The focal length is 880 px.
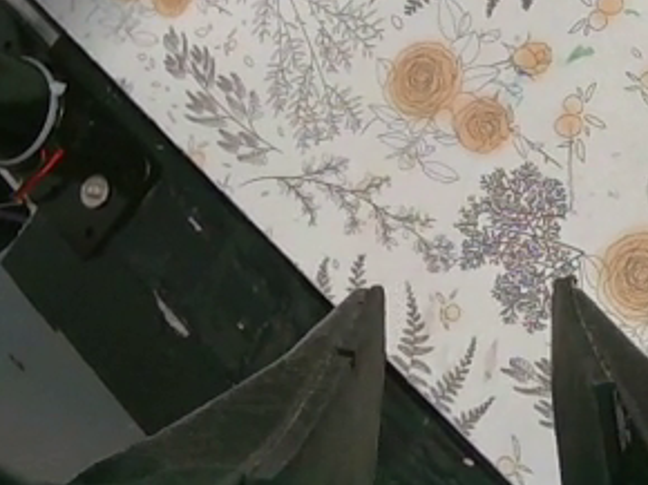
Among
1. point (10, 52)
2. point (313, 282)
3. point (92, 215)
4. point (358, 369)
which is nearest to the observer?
point (358, 369)

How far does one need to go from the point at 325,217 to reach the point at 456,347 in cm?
9.7

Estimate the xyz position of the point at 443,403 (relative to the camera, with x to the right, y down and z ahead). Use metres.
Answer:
(0.056, 0.074, 0.405)

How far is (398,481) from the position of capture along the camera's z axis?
16.34 inches

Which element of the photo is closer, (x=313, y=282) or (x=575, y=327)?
(x=575, y=327)

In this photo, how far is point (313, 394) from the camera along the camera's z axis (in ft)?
0.32

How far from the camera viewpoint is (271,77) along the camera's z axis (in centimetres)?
48.0

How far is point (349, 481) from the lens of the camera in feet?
0.37

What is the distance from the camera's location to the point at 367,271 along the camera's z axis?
435 millimetres

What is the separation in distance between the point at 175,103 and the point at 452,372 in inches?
8.83

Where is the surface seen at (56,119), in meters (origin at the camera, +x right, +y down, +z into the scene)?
(-0.151, -0.072, 0.534)

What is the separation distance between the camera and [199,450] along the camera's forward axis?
8.4cm

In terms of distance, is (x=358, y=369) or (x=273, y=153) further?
(x=273, y=153)

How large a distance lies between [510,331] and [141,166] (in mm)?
236

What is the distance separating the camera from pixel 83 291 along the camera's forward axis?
0.53 m

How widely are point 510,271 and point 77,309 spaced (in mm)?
259

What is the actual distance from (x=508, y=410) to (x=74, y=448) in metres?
0.25

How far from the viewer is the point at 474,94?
41.7cm

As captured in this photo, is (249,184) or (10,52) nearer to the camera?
(249,184)

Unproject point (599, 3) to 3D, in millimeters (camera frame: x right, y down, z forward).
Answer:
(128, -112, 391)

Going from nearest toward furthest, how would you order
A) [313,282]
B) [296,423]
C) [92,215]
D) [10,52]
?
1. [296,423]
2. [313,282]
3. [92,215]
4. [10,52]

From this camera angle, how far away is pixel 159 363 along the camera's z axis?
49.3cm

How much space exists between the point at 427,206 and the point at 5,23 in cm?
31.2
